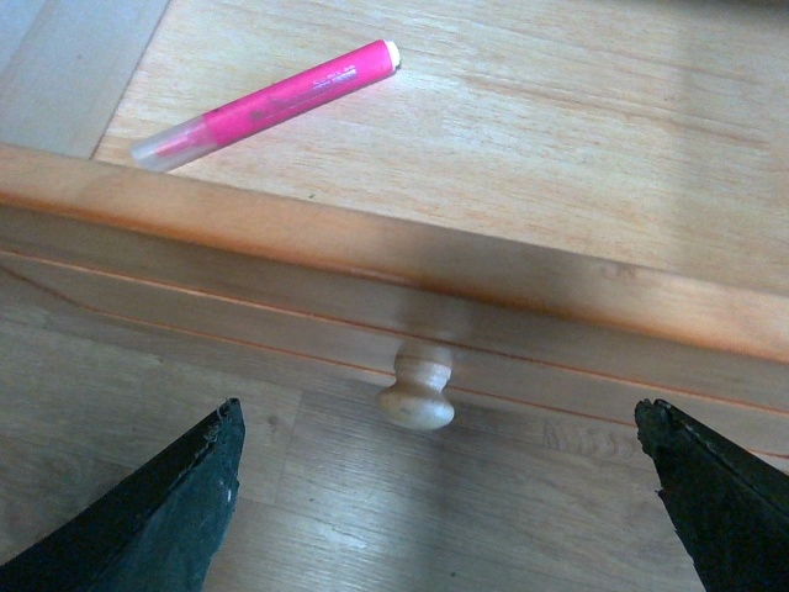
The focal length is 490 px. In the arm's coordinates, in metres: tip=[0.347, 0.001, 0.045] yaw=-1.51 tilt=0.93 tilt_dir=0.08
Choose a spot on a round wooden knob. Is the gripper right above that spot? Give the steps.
Round wooden knob: pixel (417, 389)
Spot straight below the gripper: (409, 490)
Error right in the picture: about -0.002 m
Error up in the picture: about 0.014 m
Picture right, in the arm's axes = (cos(yaw), sin(yaw)) = (cos(-1.51), sin(-1.51)) = (0.061, -0.998)
Picture up, in the arm's axes = (-sin(yaw), cos(yaw)) = (0.998, 0.061)
Move = error right * picture right + error up * picture up = -0.002 * (0.061, -0.998) + 0.014 * (0.998, 0.061) = (0.014, 0.003) m
Target = tip + move = (0.347, 0.001) + (0.014, 0.003) = (0.361, 0.004) m
Distance to move = sqrt(0.014^2 + 0.003^2) = 0.014 m
Lined up (within 0.02 m)? 0.014 < 0.02, so yes
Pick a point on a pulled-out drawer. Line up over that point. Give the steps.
Pulled-out drawer: pixel (518, 283)
Spot straight below the gripper: (409, 490)
Error right in the picture: about 0.014 m
Error up in the picture: about 0.019 m
Picture right, in the arm's axes = (cos(yaw), sin(yaw)) = (cos(-1.51), sin(-1.51)) = (0.061, -0.998)
Picture up, in the arm's axes = (-sin(yaw), cos(yaw)) = (0.998, 0.061)
Move = error right * picture right + error up * picture up = 0.014 * (0.061, -0.998) + 0.019 * (0.998, 0.061) = (0.020, -0.013) m
Target = tip + move = (0.347, 0.001) + (0.020, -0.013) = (0.367, -0.012) m
Distance to move = sqrt(0.020^2 + (-0.013)^2) = 0.024 m
Lined up already (within 0.02 m)? 0.024 >= 0.02, so no
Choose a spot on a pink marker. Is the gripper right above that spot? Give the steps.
Pink marker: pixel (265, 104)
Spot straight below the gripper: (409, 490)
Error right in the picture: about -0.069 m
Error up in the picture: about 0.148 m
Picture right, in the arm's axes = (cos(yaw), sin(yaw)) = (cos(-1.51), sin(-1.51)) = (0.061, -0.998)
Picture up, in the arm's axes = (-sin(yaw), cos(yaw)) = (0.998, 0.061)
Move = error right * picture right + error up * picture up = -0.069 * (0.061, -0.998) + 0.148 * (0.998, 0.061) = (0.143, 0.078) m
Target = tip + move = (0.347, 0.001) + (0.143, 0.078) = (0.490, 0.079) m
Distance to move = sqrt(0.143^2 + 0.078^2) = 0.163 m
Lined up (within 0.02 m)? 0.163 >= 0.02, so no
